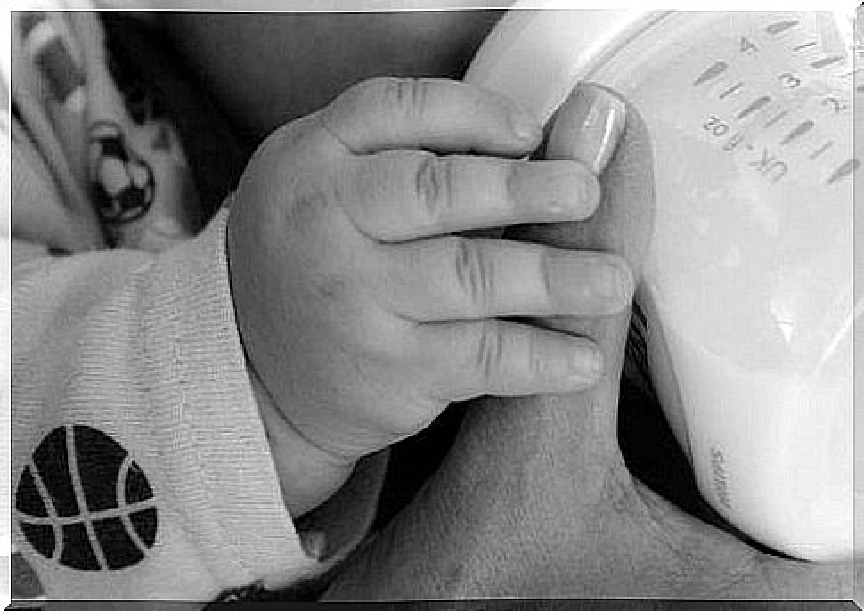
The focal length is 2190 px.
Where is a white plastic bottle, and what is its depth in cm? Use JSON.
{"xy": [734, 243], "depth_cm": 30.4}
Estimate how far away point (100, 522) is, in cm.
36.9
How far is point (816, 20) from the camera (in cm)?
32.3
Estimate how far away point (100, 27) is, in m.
0.431
